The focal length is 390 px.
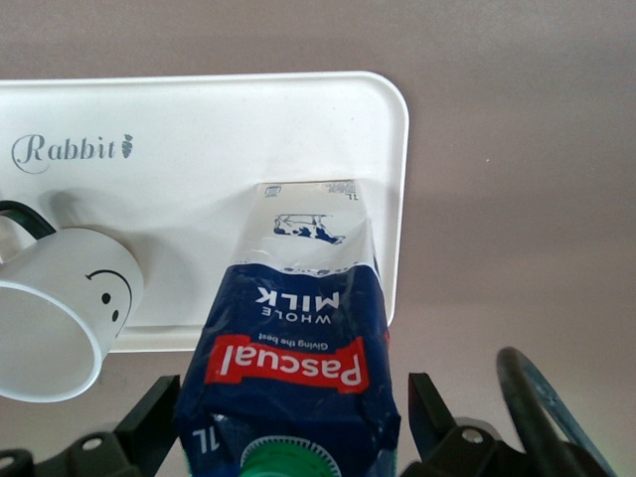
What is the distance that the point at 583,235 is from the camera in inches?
12.19

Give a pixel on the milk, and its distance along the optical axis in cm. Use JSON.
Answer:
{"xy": [298, 348], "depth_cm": 13.5}

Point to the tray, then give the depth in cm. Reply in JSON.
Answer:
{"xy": [199, 139], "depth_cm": 26.7}

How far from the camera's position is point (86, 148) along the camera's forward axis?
268mm

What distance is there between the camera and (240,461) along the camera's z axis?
0.114 m

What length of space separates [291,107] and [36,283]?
189 mm

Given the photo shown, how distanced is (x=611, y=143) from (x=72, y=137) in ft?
1.262

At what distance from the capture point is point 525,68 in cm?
25.4

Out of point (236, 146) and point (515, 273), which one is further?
point (515, 273)

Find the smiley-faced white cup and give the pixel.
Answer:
(61, 307)

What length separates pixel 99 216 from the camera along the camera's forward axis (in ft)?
0.950

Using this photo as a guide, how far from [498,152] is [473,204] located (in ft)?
0.136

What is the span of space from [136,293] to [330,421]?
0.235 m

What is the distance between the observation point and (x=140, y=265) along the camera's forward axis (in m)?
0.308

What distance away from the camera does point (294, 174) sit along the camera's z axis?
27.8cm

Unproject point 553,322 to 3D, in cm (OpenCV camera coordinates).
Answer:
(21.3, 7.5, 34.8)

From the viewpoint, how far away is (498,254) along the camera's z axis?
1.035ft

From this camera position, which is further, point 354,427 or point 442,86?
point 442,86

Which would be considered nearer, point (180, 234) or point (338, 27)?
point (338, 27)

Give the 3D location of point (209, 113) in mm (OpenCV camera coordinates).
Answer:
(-75, -86, 260)
